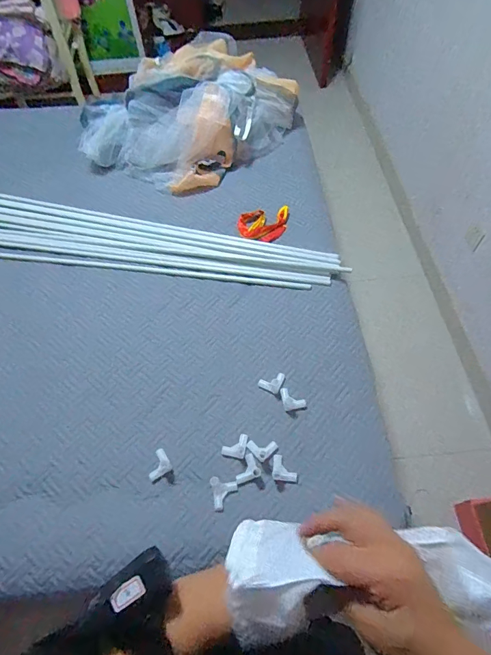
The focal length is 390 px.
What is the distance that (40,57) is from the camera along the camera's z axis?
2.02 metres

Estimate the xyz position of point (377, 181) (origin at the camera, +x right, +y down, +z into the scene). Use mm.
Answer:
(733, -813, 2150)

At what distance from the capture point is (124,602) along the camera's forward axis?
0.947ft

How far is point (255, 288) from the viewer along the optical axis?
116.9cm

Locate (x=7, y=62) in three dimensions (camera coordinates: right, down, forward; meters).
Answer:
(-1.256, -1.400, 2.041)

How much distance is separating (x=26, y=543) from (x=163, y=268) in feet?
2.68

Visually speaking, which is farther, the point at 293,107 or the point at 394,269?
the point at 394,269

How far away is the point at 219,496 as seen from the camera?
2.762ft

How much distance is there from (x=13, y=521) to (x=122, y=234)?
871 mm

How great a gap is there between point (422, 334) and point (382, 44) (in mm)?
1706

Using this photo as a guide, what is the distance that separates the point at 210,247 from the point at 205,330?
0.32 metres

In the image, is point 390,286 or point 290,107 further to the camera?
point 390,286

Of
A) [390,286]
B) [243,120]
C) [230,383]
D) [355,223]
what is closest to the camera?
[230,383]

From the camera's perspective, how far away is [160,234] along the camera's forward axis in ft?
4.22

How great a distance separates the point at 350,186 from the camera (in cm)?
243.3

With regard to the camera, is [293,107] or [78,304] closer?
[78,304]

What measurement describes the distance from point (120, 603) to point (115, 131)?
148.5cm

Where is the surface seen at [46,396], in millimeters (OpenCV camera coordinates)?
(-516, 178, 999)

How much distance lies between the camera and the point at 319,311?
3.610 feet

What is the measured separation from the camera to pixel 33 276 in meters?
1.18

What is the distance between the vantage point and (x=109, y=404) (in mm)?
990

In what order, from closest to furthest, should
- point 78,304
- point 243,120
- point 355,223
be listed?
point 78,304 < point 243,120 < point 355,223
